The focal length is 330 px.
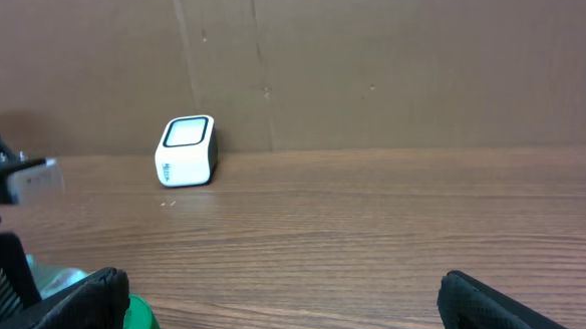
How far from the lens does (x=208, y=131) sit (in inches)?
22.20

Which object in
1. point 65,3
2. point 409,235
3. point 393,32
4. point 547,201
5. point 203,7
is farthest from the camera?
point 65,3

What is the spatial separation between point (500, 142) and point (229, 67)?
1.635 ft

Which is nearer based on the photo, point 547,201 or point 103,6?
point 547,201

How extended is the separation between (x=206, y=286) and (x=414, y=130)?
1.441ft

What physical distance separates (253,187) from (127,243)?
198 mm

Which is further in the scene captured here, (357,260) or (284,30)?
(284,30)

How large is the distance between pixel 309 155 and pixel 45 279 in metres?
0.437

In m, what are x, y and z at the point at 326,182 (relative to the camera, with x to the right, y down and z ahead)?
(0.053, 0.028, 0.519)

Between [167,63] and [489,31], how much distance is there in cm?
55.4

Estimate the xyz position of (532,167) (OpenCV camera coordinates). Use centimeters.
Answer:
(36.5, 0.4, 50.1)

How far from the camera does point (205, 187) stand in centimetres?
54.3

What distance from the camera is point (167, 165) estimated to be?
1.727 ft

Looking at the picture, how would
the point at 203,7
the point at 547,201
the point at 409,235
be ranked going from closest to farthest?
the point at 409,235 < the point at 547,201 < the point at 203,7

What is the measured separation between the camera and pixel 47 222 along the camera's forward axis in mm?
486

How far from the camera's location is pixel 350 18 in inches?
20.76

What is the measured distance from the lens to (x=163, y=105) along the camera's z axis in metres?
0.660

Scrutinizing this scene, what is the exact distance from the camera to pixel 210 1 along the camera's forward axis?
553 millimetres

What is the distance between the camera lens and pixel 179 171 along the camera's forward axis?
531 mm

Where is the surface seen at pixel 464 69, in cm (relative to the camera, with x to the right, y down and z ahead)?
(27.6, -15.3, 53.0)

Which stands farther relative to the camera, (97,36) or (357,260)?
(97,36)

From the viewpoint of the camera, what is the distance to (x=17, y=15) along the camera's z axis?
2.080ft

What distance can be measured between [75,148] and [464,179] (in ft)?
2.685
